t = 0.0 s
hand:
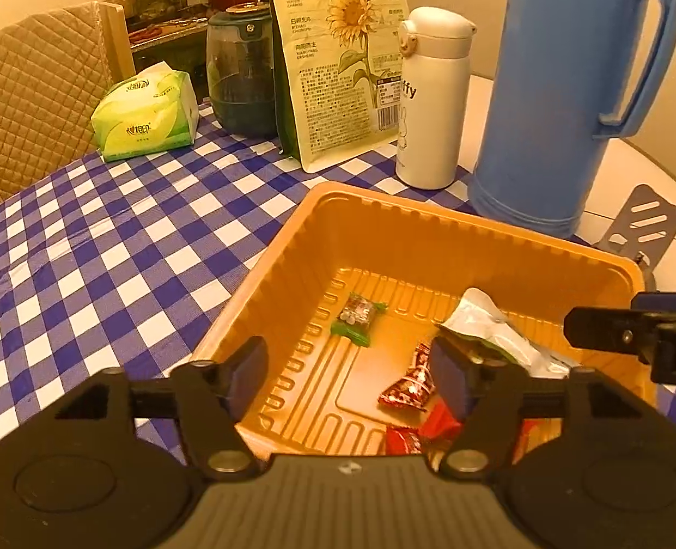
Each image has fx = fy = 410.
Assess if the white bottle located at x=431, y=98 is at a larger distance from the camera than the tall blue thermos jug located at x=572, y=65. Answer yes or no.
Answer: yes
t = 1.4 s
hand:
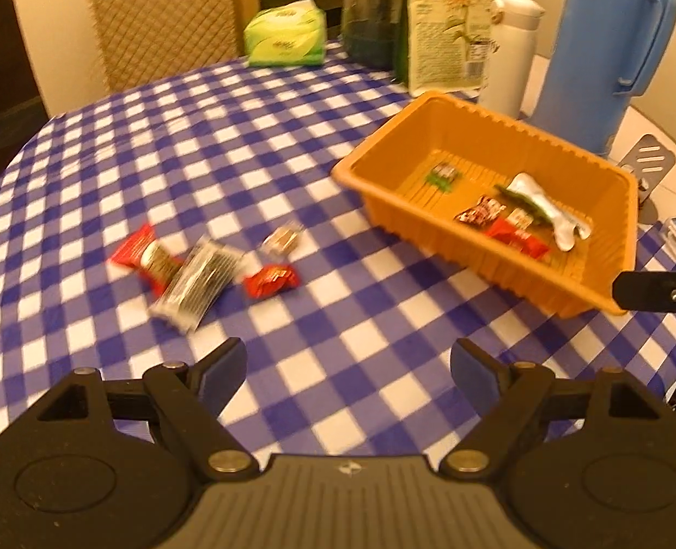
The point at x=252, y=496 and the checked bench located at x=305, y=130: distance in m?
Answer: 0.499 metres
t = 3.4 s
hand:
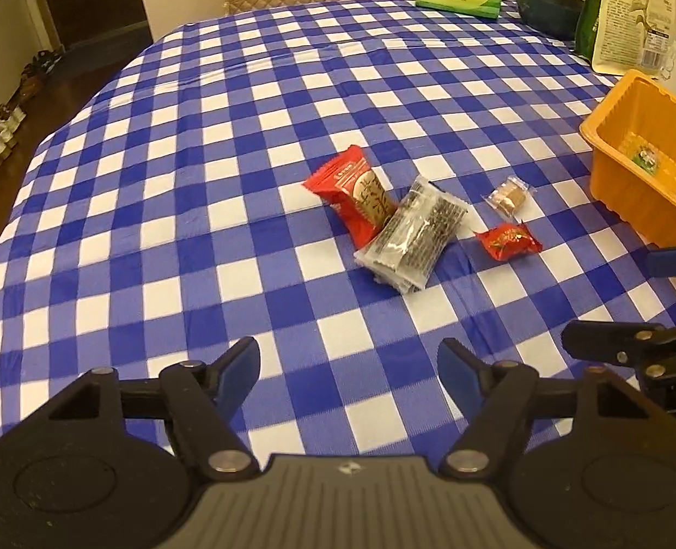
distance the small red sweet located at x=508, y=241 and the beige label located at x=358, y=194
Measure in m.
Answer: 0.105 metres
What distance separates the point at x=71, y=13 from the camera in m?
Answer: 2.041 metres
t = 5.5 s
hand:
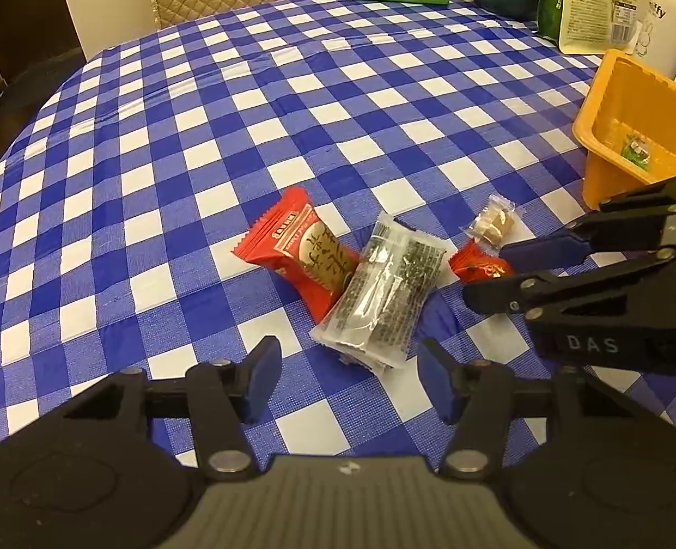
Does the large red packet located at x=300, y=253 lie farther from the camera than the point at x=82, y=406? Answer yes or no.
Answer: yes
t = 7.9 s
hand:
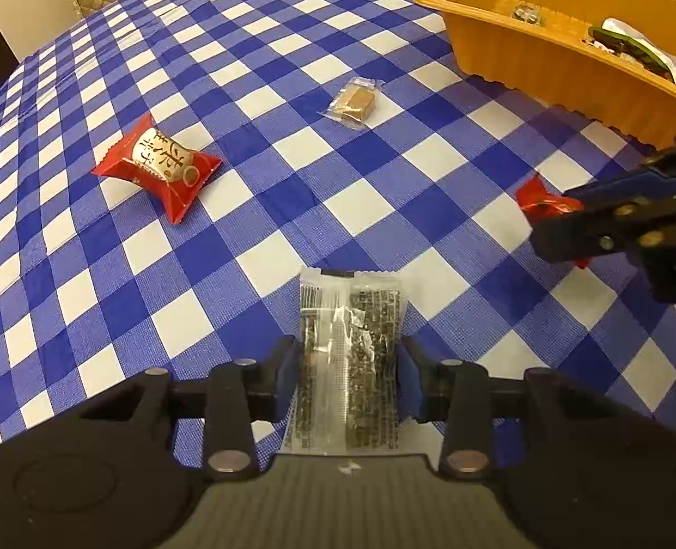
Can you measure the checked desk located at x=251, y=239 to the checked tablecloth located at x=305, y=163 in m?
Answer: 0.058 metres
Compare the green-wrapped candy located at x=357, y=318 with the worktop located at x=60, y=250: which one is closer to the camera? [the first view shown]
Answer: the green-wrapped candy
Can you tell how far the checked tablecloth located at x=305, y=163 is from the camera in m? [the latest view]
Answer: 0.232 metres
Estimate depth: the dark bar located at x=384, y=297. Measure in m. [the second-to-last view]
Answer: 0.202 metres
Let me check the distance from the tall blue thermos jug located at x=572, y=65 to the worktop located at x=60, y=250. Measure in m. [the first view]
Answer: 0.520 metres
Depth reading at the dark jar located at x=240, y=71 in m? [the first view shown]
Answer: 0.435 metres
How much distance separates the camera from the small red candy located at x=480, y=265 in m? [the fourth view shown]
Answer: 0.207 metres
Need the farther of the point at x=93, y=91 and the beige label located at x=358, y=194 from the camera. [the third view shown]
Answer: the point at x=93, y=91
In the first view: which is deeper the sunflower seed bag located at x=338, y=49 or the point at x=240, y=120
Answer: the point at x=240, y=120
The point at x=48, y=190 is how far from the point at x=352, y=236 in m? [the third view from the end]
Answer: 0.306 metres
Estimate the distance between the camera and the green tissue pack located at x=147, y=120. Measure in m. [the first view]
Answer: 0.451 metres
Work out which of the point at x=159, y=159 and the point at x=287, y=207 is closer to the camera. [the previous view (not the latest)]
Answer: the point at x=287, y=207
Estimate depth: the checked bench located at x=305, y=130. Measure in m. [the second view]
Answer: 0.501 metres
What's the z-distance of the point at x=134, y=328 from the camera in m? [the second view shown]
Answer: 0.318 metres
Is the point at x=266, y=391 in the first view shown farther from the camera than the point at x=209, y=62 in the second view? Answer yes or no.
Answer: no
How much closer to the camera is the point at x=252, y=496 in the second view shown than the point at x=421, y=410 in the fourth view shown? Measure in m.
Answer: 0.138 metres
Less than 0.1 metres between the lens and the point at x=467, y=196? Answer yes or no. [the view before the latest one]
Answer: no
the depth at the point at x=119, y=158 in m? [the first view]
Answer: 0.483 metres
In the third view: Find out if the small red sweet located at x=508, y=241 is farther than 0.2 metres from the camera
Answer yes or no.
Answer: yes
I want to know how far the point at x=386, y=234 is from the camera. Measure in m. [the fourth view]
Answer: 0.225 metres
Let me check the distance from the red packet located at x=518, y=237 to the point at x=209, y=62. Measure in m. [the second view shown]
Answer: 1.122 metres
